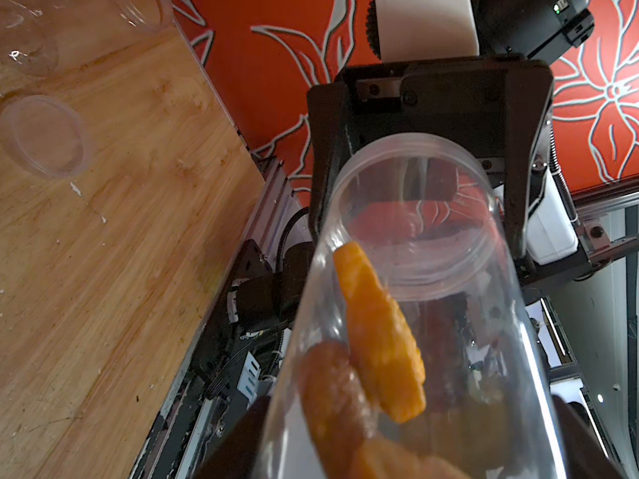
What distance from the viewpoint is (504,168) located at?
0.497 ft

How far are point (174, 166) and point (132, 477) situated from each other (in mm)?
291

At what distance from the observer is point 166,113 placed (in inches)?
20.32

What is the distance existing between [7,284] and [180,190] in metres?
0.206

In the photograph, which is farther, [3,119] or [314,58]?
[314,58]

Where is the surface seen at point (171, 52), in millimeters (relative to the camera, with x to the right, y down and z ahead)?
(-191, -236, 555)

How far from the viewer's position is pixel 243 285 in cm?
54.3

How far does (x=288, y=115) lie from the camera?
73.3 centimetres

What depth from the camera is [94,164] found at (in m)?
0.410

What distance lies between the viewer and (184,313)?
0.477 meters

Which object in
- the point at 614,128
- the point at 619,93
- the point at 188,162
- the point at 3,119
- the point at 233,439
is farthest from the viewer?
the point at 614,128

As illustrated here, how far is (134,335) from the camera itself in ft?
1.361

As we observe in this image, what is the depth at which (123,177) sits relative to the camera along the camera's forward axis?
439 mm

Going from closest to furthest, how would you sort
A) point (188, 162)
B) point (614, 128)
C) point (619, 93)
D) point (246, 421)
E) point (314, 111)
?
point (246, 421) → point (314, 111) → point (188, 162) → point (619, 93) → point (614, 128)

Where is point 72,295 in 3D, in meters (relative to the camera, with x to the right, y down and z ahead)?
(-0.189, 0.037, 0.370)

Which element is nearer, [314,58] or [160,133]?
[160,133]

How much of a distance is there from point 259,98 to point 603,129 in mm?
641

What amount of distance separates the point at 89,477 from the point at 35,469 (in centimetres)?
4.2

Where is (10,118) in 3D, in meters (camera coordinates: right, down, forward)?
(-0.231, -0.091, 0.353)

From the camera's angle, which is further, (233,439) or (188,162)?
(188,162)

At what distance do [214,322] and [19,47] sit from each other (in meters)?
0.304

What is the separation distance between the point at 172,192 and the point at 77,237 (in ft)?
0.422

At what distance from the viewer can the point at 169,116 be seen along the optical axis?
1.717 ft
